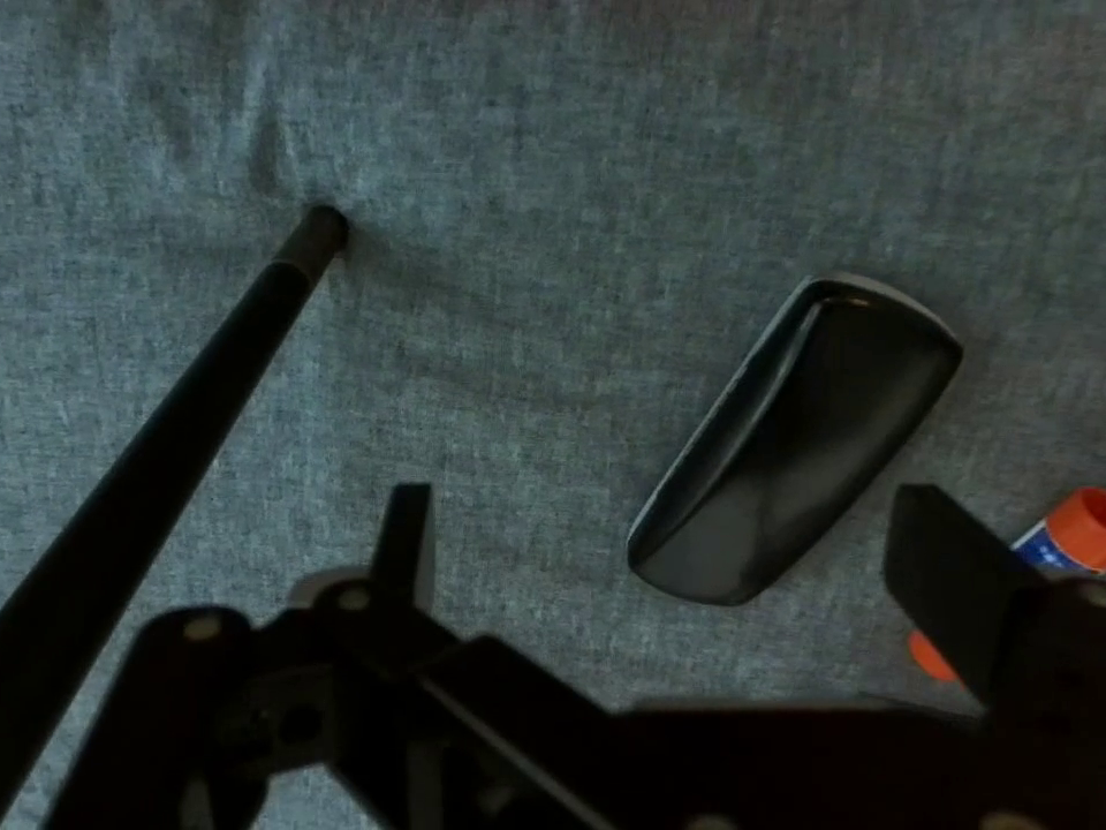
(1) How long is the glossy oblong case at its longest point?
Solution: 151 mm
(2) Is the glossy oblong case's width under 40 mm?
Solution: no
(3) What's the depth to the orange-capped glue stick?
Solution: 303 mm
